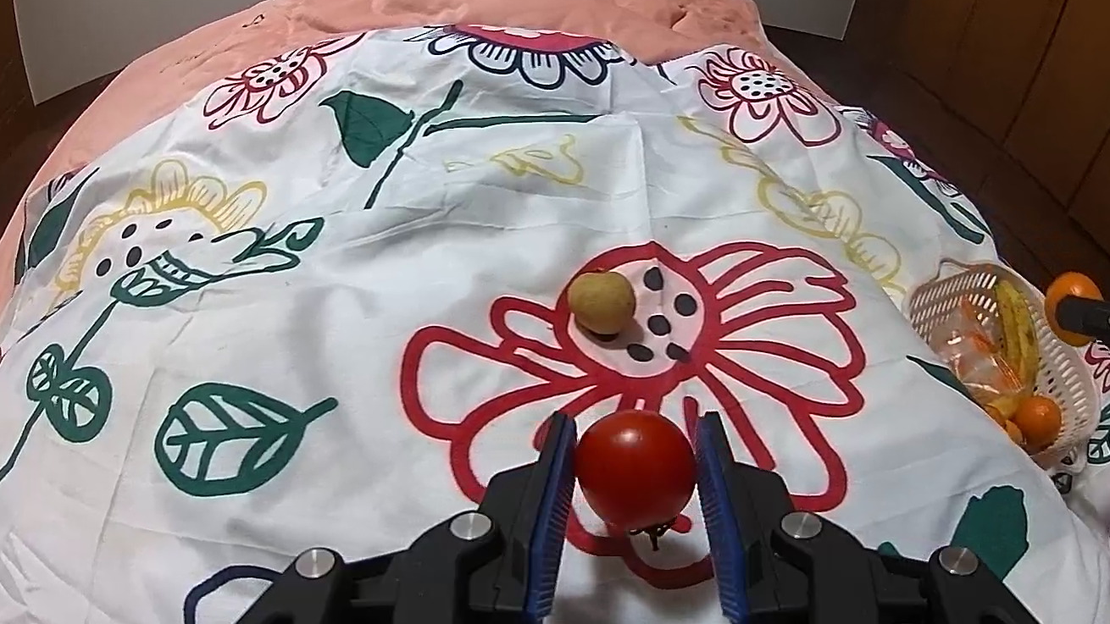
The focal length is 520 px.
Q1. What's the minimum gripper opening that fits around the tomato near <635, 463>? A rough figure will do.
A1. 3 cm

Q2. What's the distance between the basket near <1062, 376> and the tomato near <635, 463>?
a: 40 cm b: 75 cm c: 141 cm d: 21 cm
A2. a: 40 cm

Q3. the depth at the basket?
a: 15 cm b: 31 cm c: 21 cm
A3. b: 31 cm

